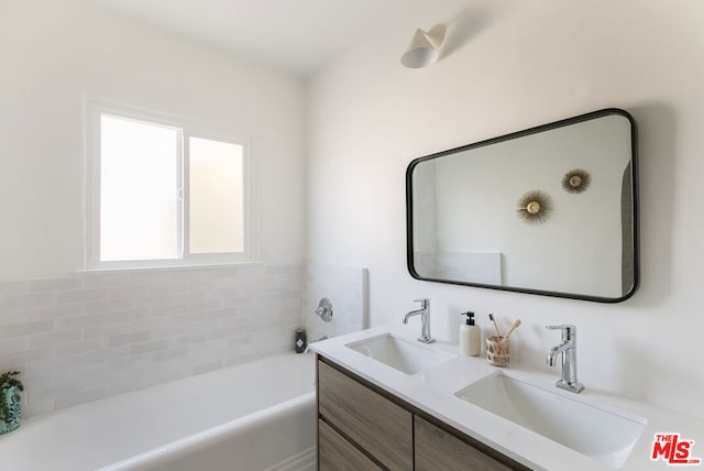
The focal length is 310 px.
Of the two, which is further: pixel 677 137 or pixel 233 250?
pixel 233 250

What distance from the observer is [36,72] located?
1703 mm

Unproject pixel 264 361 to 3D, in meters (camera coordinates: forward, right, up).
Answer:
(2.44, -0.68, -0.98)

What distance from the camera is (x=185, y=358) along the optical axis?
2.14 metres

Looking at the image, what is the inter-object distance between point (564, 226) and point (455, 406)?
0.78 m

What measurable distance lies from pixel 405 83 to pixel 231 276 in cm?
177

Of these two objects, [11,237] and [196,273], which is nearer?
[11,237]

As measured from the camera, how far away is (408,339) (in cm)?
163

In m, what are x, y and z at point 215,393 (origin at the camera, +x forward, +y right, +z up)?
(2.13, -0.93, -1.07)

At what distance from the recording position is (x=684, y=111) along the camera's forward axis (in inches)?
37.1

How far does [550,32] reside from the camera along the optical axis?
1219 mm

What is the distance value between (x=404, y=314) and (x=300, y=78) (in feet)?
6.99

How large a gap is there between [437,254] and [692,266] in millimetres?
909

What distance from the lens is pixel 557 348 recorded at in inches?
40.8

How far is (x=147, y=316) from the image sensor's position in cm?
201

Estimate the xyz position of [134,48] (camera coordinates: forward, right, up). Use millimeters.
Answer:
(1975, -1366, 1172)

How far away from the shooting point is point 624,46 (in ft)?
3.44

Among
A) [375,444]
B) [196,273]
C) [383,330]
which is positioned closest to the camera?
[375,444]

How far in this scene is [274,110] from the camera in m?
2.55

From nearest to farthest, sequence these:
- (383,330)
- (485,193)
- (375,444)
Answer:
(375,444) → (485,193) → (383,330)

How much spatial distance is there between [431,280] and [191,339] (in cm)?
168

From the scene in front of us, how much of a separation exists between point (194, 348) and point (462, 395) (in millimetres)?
1861
